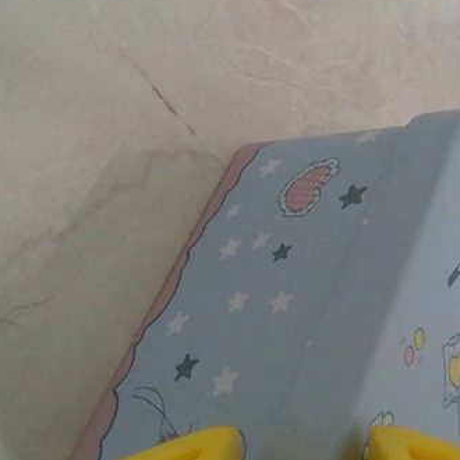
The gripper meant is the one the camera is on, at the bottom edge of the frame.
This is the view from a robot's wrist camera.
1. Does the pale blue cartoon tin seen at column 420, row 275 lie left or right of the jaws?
right
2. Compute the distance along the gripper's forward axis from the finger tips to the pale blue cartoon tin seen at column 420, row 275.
roughly 2.2 cm
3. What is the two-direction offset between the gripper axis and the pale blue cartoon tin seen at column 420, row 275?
right 2.2 cm, then up 2.3 cm
